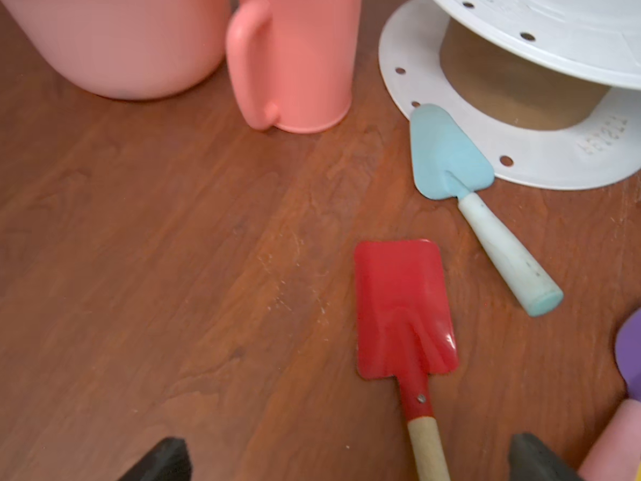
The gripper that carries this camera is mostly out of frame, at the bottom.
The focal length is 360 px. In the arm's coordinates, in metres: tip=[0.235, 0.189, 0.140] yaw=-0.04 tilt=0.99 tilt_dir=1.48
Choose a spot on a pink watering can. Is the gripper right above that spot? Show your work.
Pink watering can: at (293, 27)
Where the gripper would land: (335, 470)
Gap right in the picture: about -0.041 m
Gap up in the picture: about 0.246 m
Picture right, in the arm's axes = (cos(yaw), sin(yaw)) = (cos(-0.04), sin(-0.04)) = (0.999, -0.040)
Picture up, in the arm's axes = (-sin(yaw), cos(yaw)) = (0.040, 0.999)
Move = gap right * picture right + gap up * picture up = -0.041 * (0.999, -0.040) + 0.246 * (0.040, 0.999) = (-0.031, 0.247) m
Goal = tip + move = (0.235, 0.189) + (-0.031, 0.247) = (0.204, 0.436) m
Distance to move = sqrt((-0.031)^2 + 0.247^2) = 0.249 m
Lined up (within 0.02 m)? 0.249 >= 0.02, so no
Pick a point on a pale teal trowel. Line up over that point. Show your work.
Pale teal trowel: at (451, 164)
Where the gripper would land: (335, 470)
Gap right in the picture: about 0.092 m
Gap up in the picture: about 0.217 m
Picture right, in the arm's axes = (cos(yaw), sin(yaw)) = (cos(-0.04), sin(-0.04)) = (0.999, -0.040)
Picture up, in the arm's axes = (-sin(yaw), cos(yaw)) = (0.040, 0.999)
Move = gap right * picture right + gap up * picture up = 0.092 * (0.999, -0.040) + 0.217 * (0.040, 0.999) = (0.101, 0.213) m
Goal = tip + move = (0.235, 0.189) + (0.101, 0.213) = (0.336, 0.402) m
Distance to move = sqrt(0.101^2 + 0.213^2) = 0.236 m
Lined up already (within 0.02 m)? 0.236 >= 0.02, so no
